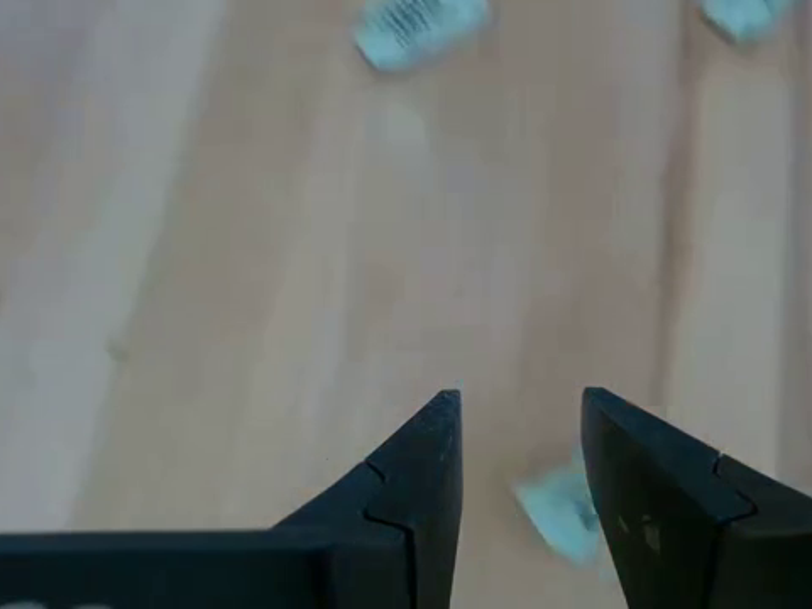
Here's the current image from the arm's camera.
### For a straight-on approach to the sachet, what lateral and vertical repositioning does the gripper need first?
21 mm to the right, then 68 mm down.

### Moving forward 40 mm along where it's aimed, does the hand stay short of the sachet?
Yes.

